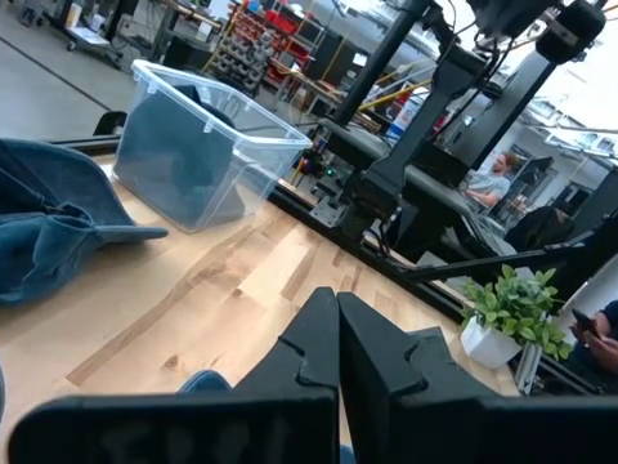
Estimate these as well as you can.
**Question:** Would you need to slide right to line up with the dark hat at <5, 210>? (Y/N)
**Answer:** N.

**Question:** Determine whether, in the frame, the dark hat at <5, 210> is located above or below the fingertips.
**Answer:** Above.

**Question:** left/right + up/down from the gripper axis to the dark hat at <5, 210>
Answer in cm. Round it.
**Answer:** Left: 28 cm, then down: 5 cm.

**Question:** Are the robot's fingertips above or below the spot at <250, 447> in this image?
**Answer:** Above.

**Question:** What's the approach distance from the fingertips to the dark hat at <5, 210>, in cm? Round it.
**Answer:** ~26 cm.

